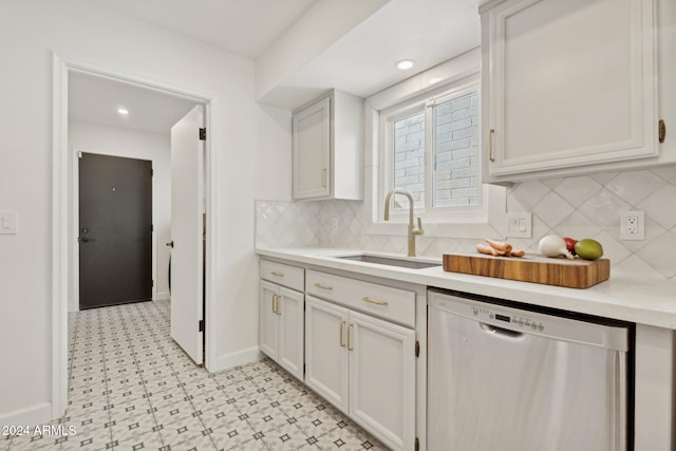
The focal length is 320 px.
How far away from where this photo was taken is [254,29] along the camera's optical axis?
2.22 meters

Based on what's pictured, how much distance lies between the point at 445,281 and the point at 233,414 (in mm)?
1488

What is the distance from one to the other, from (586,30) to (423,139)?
3.82 feet

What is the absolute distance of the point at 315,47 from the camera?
193 cm

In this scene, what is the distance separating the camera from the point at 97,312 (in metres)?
3.96

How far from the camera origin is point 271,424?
1779 mm

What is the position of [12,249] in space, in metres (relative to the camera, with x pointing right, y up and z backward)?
(-1.74, -0.13, -1.73)

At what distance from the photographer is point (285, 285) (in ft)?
7.45

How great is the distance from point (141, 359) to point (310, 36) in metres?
2.72

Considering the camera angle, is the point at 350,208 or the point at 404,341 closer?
the point at 404,341

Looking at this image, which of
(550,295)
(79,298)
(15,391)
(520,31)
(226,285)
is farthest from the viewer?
(79,298)

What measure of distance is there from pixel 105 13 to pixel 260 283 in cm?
205

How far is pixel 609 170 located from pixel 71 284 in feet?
16.9

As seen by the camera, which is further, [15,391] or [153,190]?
[153,190]

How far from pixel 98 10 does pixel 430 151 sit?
2.24 metres

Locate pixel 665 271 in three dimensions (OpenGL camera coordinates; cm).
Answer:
(122, -17, -120)

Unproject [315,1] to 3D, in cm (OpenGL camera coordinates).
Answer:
(-14, 134, -194)

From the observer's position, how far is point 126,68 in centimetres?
206

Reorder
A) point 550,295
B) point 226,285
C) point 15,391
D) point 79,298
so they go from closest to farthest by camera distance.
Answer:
point 550,295, point 15,391, point 226,285, point 79,298

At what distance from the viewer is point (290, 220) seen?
9.29 ft

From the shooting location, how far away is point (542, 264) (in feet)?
3.47

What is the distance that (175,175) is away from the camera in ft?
9.61
